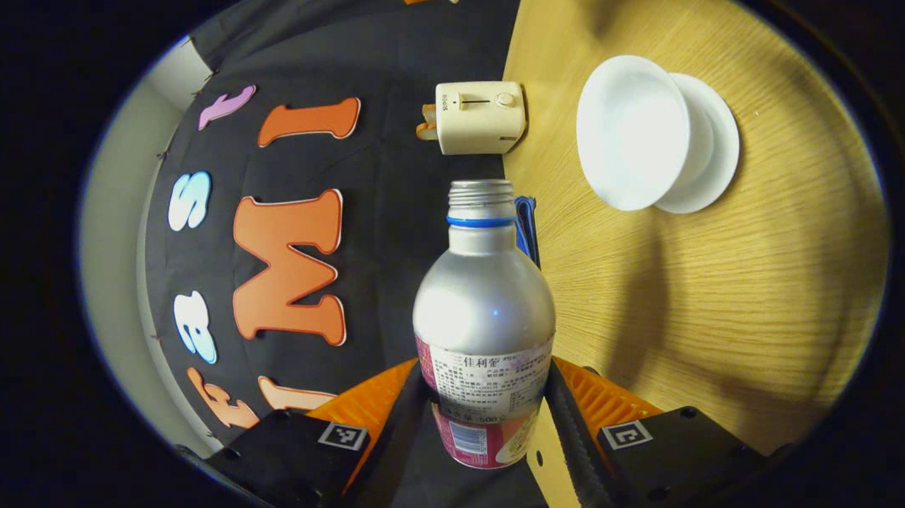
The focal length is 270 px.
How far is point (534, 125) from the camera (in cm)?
38.9
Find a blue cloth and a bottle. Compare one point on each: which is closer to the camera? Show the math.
Blue cloth: at (525, 203), depth ≈ 44.5 cm
Bottle: at (483, 302), depth ≈ 9.2 cm
Comparison: 9.2 < 44.5
Closer: bottle
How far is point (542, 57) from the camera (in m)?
0.300
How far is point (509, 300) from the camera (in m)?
0.093
